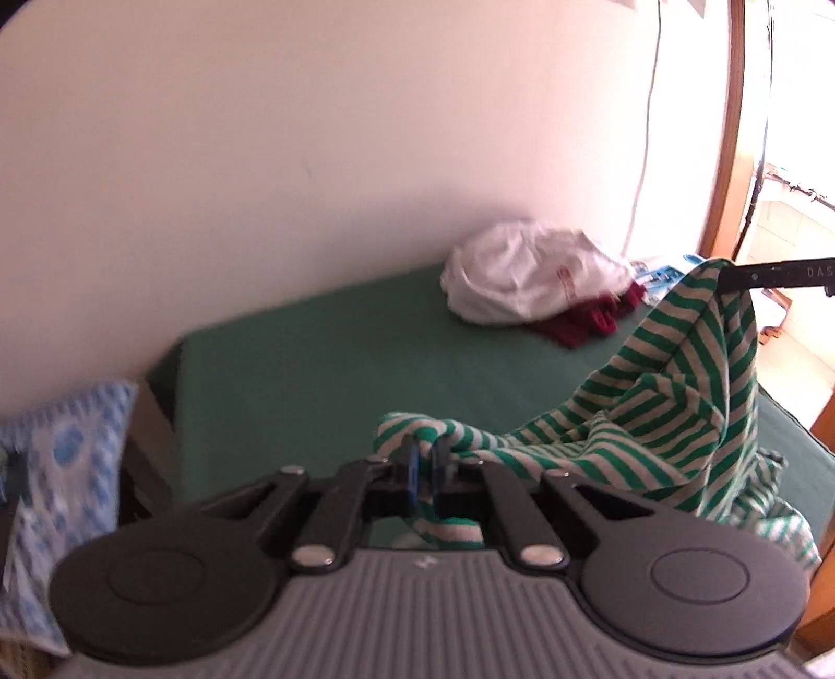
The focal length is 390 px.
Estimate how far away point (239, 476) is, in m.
0.37
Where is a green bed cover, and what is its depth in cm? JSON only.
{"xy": [355, 354], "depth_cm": 53.8}
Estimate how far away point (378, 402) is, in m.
0.47
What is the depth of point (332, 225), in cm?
63.4
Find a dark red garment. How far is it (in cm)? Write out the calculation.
Position in the image: (589, 319)
Endpoints: (583, 302), (596, 336)
Apparent size = sqrt((596 - 583)^2 + (336 - 302)^2) = 36 px
Actual size: about 5.6 cm
Distance from the camera = focal length * actual size / apparent size = 390 * 5.6 / 36 = 60.7 cm
